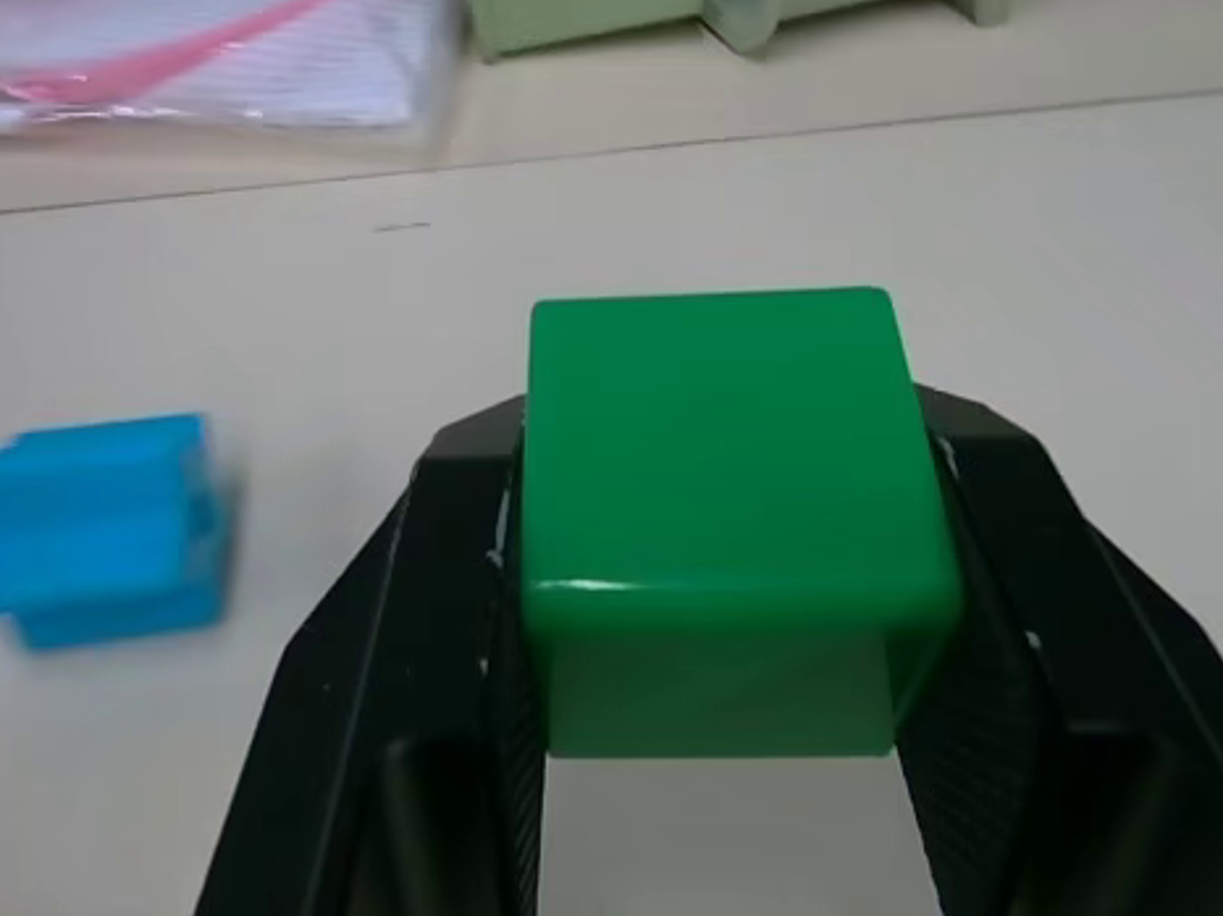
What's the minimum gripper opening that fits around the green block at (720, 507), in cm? 2.8 centimetres.
